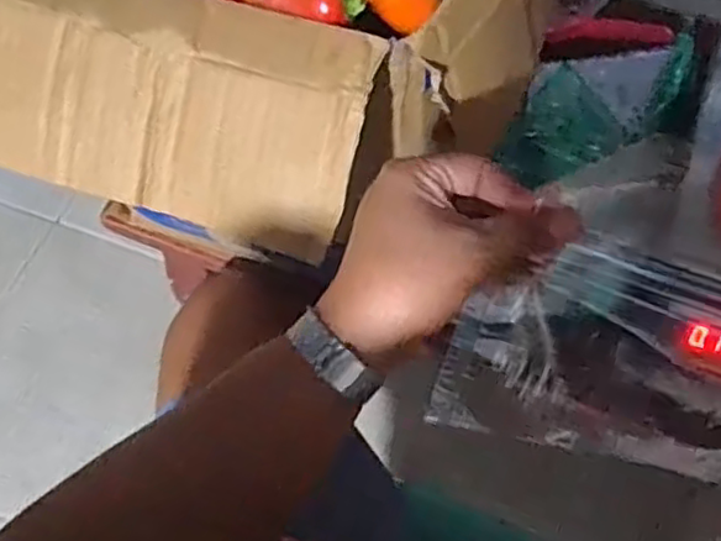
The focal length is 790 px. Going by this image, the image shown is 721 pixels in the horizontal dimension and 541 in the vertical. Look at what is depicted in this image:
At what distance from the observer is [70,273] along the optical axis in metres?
1.253

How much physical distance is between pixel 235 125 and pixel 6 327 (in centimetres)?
92.2

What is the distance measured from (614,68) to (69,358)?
92.7 centimetres

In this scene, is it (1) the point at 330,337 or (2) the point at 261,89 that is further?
(2) the point at 261,89

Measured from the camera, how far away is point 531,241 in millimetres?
355

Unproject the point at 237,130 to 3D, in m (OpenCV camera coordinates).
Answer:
(-0.063, -0.074, 0.421)

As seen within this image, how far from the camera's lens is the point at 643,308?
59.3 centimetres

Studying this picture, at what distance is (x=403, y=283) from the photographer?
341 millimetres

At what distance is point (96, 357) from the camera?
1299mm

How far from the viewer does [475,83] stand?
0.467 m

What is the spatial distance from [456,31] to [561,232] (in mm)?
147

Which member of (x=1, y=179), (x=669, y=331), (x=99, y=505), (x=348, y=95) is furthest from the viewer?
(x=1, y=179)

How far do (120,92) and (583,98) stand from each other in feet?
1.513

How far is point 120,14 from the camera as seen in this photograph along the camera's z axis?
427 millimetres

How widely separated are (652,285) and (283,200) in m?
0.320

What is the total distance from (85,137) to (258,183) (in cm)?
10.2

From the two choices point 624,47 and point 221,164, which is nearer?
point 221,164

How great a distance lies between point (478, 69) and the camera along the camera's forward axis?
46.4 cm

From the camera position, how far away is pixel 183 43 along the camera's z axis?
42.2cm

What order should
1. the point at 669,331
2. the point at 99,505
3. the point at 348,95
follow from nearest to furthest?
the point at 99,505 → the point at 348,95 → the point at 669,331

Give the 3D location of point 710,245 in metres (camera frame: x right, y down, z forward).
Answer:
(0.263, -0.019, 0.577)

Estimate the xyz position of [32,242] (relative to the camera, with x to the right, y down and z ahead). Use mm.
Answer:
(-486, -42, 1220)

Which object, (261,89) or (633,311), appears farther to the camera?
(633,311)
